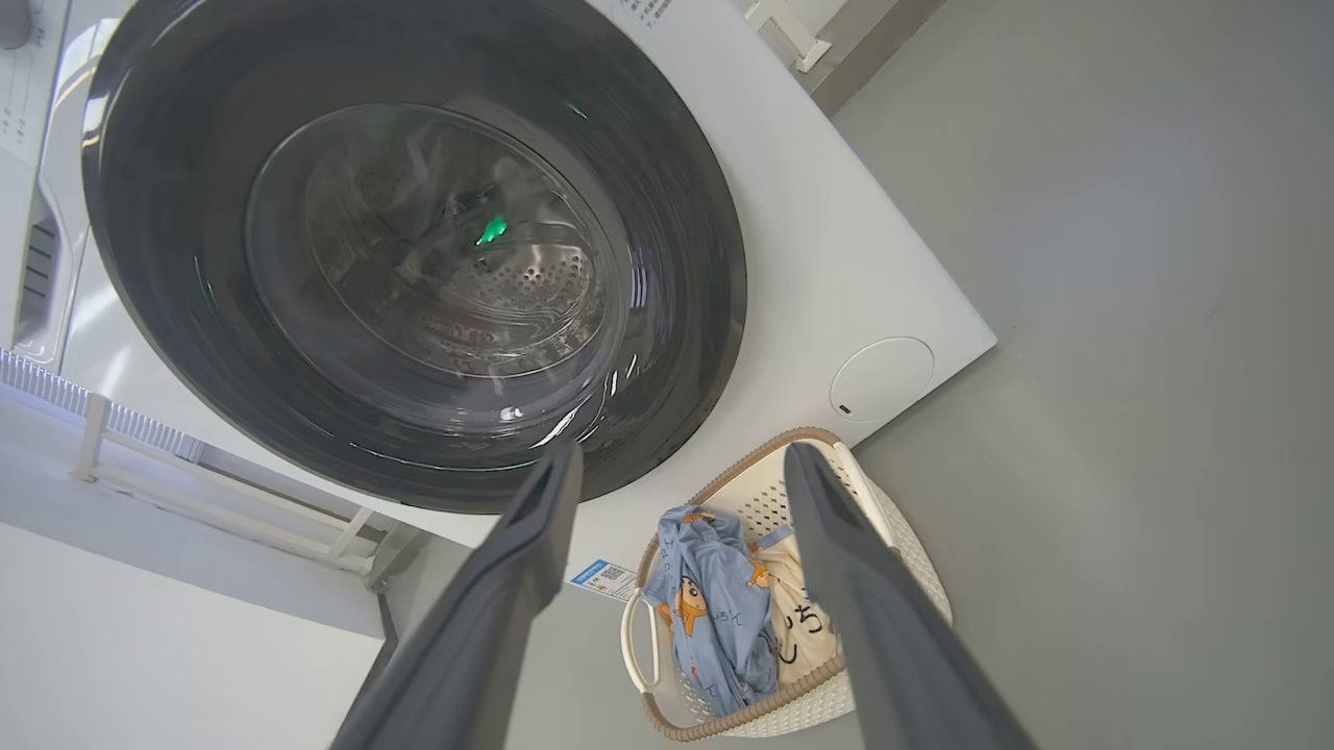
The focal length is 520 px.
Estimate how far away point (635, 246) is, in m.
0.385
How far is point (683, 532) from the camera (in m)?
0.500
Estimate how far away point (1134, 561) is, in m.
0.352
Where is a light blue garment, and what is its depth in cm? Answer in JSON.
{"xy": [724, 642], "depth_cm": 47.0}
